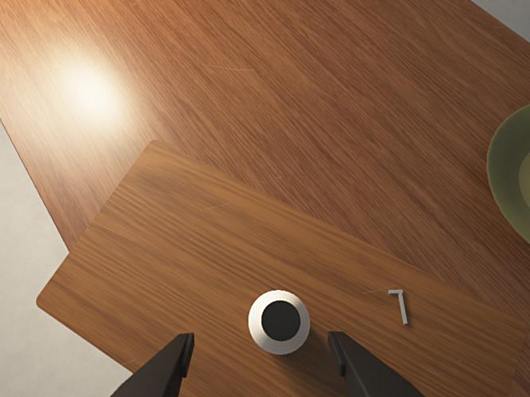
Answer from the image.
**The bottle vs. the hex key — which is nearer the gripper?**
bottle

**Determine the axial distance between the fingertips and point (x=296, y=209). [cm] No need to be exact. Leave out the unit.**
27

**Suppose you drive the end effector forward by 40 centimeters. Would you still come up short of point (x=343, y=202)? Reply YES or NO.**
NO

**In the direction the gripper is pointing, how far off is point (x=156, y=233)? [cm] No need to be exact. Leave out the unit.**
26

